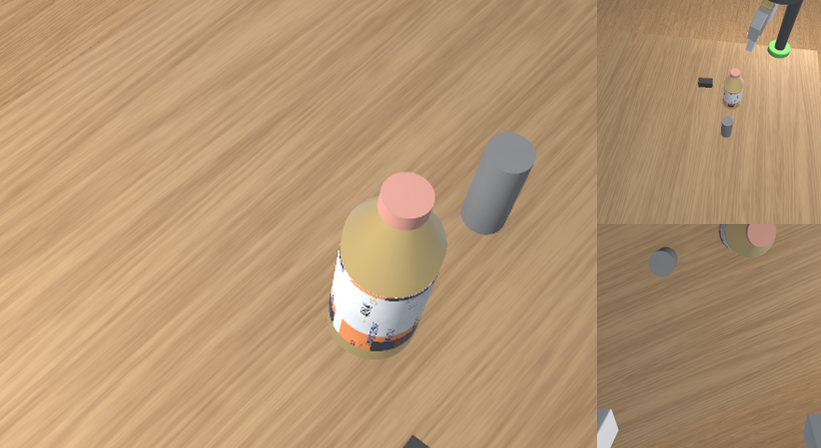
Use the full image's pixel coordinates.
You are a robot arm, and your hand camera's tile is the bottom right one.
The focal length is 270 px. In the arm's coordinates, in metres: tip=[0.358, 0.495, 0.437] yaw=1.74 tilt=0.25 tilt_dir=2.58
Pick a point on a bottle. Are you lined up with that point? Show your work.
Bottle: at (750, 232)
Where the gripper would land: (696, 271)
Gap right in the picture ~ 0.057 m
Gap up in the picture ~ 0.063 m
Picture right, in the arm's axes = (cos(yaw), sin(yaw)) = (cos(1.74), sin(1.74)) = (-0.168, 0.986)
Picture up, in the arm's axes = (-sin(yaw), cos(yaw)) = (-0.986, -0.168)
Move = gap right * picture right + gap up * picture up = 0.057 * (-0.168, 0.986) + 0.063 * (-0.986, -0.168) = (-0.072, 0.046) m
New position = tip + move = (0.358, 0.495) + (-0.072, 0.046) = (0.286, 0.541) m
Distance to move = sqrt((-0.072)**2 + 0.046**2) = 0.085 m
Lined up (within 0.02 m)? 0.085 >= 0.02, so no
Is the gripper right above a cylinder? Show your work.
Cylinder: at (663, 261)
Where the gripper would land: (696, 271)
Gap right in the picture ~ -0.043 m
Gap up in the picture ~ 0.027 m
Picture right, in the arm's axes = (cos(yaw), sin(yaw)) = (cos(1.74), sin(1.74)) = (-0.168, 0.986)
Picture up, in the arm's axes = (-sin(yaw), cos(yaw)) = (-0.986, -0.168)
Move = gap right * picture right + gap up * picture up = -0.043 * (-0.168, 0.986) + 0.027 * (-0.986, -0.168) = (-0.019, -0.047) m
New position = tip + move = (0.358, 0.495) + (-0.019, -0.047) = (0.339, 0.448) m
Distance to move = sqrt((-0.019)**2 + (-0.047)**2) = 0.051 m
Lined up (within 0.02 m)? 0.051 >= 0.02, so no
